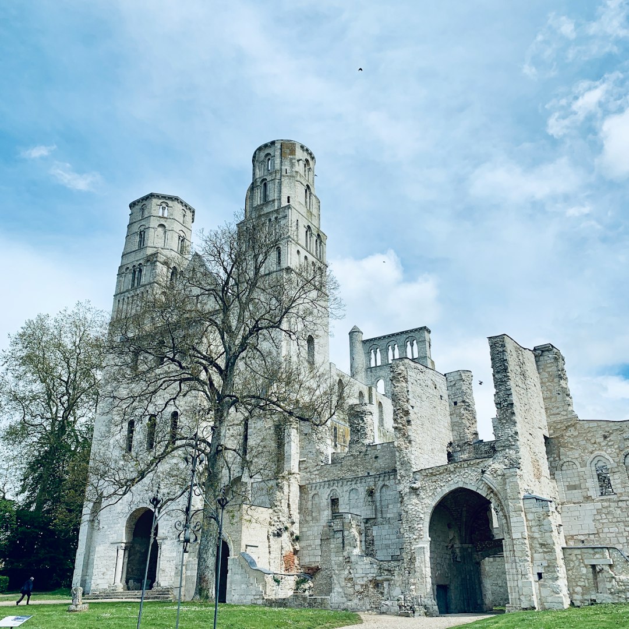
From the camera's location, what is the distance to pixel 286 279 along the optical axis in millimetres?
27172

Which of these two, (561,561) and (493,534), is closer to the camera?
(561,561)

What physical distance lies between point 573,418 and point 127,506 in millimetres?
23507

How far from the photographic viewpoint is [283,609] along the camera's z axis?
17625 mm

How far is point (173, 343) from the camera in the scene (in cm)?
2109

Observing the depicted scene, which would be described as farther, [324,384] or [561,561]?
[324,384]

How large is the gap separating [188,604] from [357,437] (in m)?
11.8

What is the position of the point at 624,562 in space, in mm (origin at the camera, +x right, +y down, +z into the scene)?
(9326, 7469, 17922)

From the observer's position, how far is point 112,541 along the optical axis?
32.6 meters

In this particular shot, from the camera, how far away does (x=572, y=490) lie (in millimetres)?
23172

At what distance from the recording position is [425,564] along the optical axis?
20156mm

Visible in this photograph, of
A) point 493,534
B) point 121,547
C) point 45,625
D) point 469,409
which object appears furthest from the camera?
point 121,547

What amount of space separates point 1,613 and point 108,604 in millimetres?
6141

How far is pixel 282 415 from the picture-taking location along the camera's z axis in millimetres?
23531

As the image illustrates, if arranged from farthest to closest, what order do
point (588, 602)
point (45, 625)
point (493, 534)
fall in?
point (493, 534)
point (588, 602)
point (45, 625)

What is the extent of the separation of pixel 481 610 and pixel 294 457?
1006 centimetres

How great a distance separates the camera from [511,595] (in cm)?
1823

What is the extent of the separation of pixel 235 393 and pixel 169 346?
3.51m

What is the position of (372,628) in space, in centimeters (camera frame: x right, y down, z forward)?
(141, 765, 1453)

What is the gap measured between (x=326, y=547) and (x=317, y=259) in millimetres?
19261

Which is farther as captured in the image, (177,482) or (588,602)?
(177,482)

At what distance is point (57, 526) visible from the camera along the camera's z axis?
32.2 metres

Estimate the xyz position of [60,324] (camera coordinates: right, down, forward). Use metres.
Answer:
(-15.66, 0.63, 36.72)
